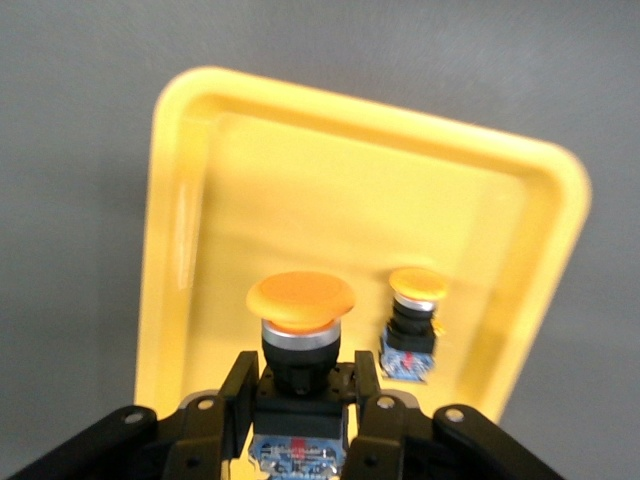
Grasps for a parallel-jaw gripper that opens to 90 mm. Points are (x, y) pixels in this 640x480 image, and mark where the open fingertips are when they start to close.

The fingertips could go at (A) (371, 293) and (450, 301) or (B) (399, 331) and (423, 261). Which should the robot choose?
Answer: A

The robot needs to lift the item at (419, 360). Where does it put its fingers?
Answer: [[377, 311], [451, 330]]

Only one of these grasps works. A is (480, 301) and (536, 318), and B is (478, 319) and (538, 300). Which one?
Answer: A

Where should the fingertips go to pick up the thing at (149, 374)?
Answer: [[344, 165], [357, 69]]

